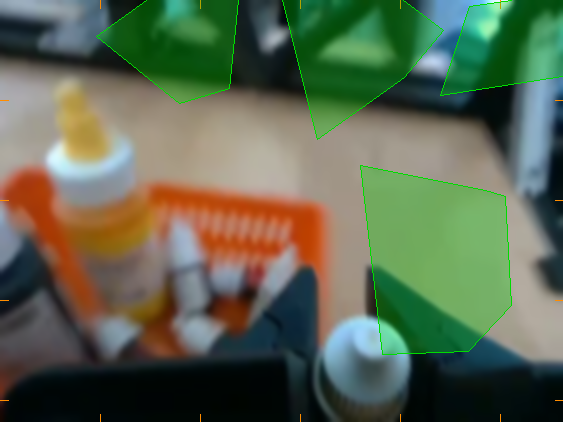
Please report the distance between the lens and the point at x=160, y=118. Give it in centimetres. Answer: 34.0
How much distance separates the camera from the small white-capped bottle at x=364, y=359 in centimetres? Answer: 5.6
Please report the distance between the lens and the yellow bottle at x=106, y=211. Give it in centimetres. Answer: 14.2
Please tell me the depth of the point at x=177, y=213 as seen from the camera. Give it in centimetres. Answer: 19.6
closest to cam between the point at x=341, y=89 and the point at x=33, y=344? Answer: point at x=33, y=344
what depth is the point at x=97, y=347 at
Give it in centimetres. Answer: 17.3
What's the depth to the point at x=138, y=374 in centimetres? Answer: 3.6
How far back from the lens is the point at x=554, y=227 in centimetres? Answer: 27.7
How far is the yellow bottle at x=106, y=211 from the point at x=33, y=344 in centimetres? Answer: 5.2
